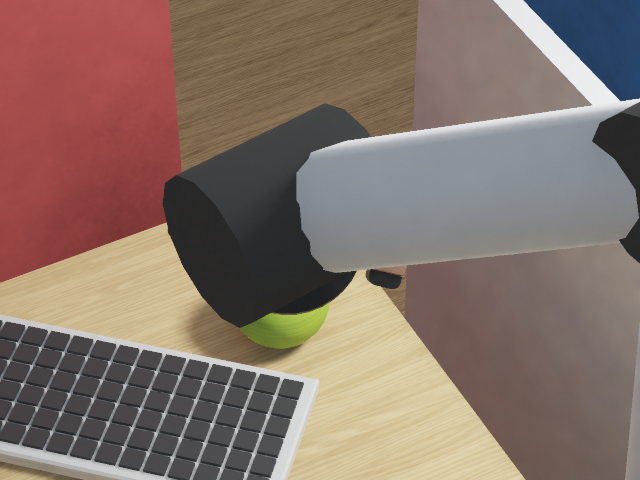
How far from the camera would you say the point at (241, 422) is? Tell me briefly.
Depth: 1.4 meters.
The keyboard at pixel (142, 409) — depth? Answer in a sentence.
The keyboard at pixel (142, 409) sits about 1.4 meters away.
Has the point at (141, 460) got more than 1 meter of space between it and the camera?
Yes.
